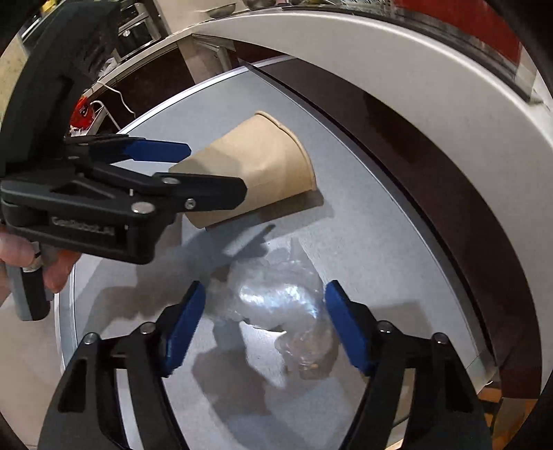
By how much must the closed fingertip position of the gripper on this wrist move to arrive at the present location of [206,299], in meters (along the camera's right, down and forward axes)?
(-0.042, 0.009, 0.008)

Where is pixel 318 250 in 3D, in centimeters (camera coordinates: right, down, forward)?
(3.4, 1.1, 13.6)

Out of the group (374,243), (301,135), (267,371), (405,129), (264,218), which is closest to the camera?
(405,129)

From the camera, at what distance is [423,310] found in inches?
3.95

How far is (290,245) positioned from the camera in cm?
14.2

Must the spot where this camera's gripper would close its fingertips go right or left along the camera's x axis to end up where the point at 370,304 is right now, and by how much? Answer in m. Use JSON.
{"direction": "right", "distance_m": 0.062}

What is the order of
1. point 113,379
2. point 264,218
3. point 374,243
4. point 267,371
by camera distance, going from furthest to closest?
point 264,218, point 374,243, point 267,371, point 113,379

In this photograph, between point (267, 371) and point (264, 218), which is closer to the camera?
point (267, 371)

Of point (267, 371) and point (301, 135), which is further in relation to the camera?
point (301, 135)

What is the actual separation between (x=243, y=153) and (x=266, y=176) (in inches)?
0.92

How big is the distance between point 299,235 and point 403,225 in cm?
7.6

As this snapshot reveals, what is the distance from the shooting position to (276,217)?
154mm

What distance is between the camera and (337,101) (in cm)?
13.4

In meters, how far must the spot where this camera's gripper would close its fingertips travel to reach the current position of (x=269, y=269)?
0.014

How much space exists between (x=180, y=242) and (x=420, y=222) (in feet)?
0.609

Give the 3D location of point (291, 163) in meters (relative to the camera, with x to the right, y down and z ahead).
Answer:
(0.015, -0.041, 0.120)

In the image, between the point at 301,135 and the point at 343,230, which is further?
the point at 301,135

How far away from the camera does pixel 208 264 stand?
14.8cm

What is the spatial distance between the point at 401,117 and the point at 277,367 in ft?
0.518

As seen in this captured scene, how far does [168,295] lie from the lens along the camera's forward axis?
14.4 centimetres

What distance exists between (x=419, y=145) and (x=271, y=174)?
0.286 ft

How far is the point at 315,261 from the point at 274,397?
9.0 centimetres

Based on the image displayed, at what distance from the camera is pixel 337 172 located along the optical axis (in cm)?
16.1

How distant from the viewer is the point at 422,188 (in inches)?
3.89

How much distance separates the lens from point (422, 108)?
0.201ft

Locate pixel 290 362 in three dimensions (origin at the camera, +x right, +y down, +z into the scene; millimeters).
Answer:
(15, 75, 108)

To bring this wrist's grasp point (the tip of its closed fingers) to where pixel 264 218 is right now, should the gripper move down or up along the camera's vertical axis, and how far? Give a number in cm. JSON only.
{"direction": "up", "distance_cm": 4.7}
